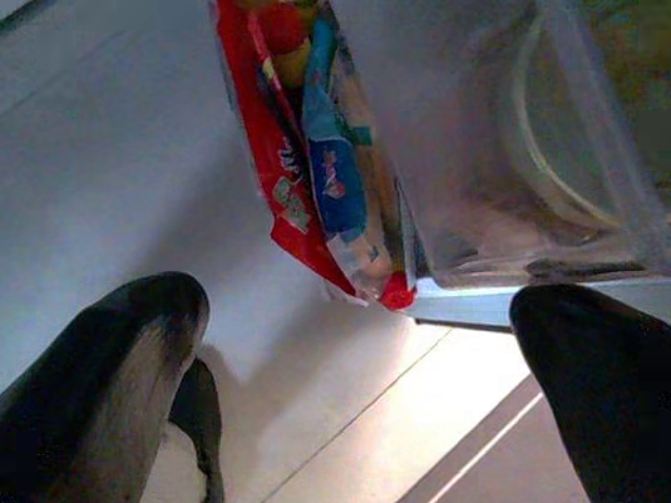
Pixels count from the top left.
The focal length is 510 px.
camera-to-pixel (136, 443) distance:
7.2 centimetres.
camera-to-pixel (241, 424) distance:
72.3 centimetres.
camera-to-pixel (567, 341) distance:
8.7 centimetres.
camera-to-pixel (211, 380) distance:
71.4 centimetres.
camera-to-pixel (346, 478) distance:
74.3 centimetres.
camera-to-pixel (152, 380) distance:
7.7 centimetres.
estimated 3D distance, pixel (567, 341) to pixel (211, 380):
68.3 centimetres.
